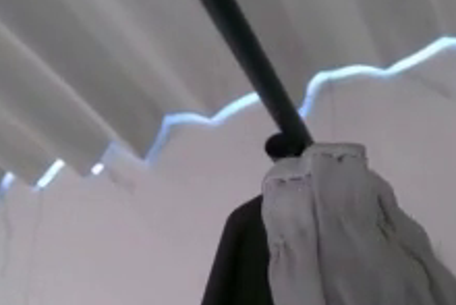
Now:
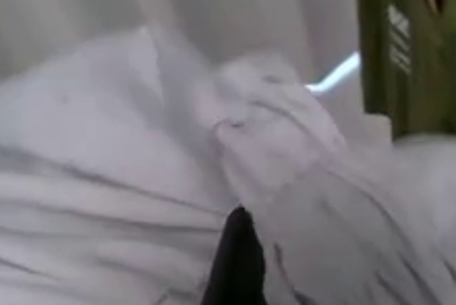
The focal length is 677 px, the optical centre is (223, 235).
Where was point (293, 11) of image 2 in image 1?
out of view
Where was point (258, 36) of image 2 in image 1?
out of view
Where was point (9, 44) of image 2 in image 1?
out of view
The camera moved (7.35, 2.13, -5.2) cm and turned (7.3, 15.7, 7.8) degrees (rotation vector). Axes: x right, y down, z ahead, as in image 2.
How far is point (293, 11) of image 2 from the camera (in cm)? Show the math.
Same point in image 1: out of view, so can't triangulate
Depth ≈ 135.2 cm
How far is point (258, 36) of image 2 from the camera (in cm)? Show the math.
Same point in image 1: out of view, so can't triangulate
Depth ≈ 138.8 cm
